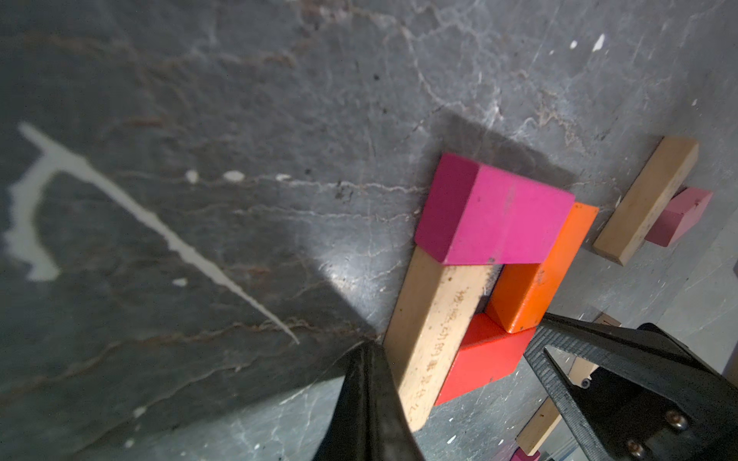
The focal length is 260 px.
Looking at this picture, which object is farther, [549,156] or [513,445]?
[513,445]

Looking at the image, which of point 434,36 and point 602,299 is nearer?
point 434,36

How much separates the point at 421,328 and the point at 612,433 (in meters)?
0.13

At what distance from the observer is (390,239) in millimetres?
81

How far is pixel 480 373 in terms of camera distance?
0.386ft

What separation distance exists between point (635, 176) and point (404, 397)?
18.7 centimetres

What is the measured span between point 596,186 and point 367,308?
0.14 meters

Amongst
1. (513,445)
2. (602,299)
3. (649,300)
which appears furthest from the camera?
(649,300)

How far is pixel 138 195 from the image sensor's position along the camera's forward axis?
0.05 metres

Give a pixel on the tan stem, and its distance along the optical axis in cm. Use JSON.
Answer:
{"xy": [436, 331], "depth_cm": 8.6}

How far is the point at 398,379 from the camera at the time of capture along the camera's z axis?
9.0 cm

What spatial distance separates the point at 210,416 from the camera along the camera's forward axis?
0.07 metres

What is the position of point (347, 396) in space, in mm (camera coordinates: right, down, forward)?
(-6, 41, 71)

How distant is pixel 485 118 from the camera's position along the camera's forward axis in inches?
3.14

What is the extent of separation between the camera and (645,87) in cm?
12.2

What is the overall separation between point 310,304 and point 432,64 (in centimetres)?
6.9

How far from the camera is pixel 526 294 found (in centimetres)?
11.2

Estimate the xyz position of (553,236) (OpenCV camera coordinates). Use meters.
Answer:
(0.071, 0.002, 0.099)
